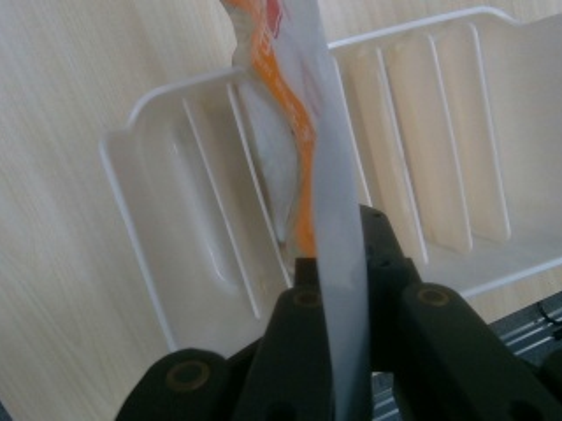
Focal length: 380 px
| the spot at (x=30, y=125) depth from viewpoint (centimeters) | 24.9 |
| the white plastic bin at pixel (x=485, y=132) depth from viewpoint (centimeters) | 22.7 |
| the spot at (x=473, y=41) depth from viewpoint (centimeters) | 21.2 |
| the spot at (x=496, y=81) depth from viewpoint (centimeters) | 22.5 |
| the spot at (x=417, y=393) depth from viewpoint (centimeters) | 6.3 |
